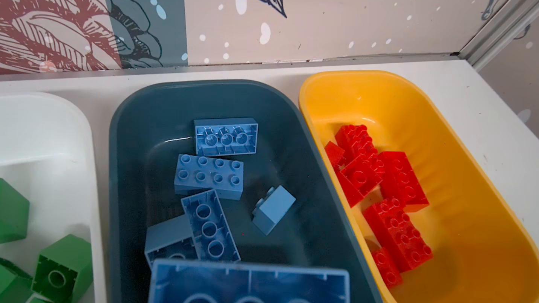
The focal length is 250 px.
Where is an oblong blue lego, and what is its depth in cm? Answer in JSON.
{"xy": [222, 136], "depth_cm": 25.7}
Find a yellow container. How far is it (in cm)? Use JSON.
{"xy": [479, 288], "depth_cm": 23.6}
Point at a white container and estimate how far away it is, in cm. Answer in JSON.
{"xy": [19, 138], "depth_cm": 21.4}
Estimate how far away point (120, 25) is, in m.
0.305
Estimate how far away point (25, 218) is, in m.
0.206
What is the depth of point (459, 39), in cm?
49.5
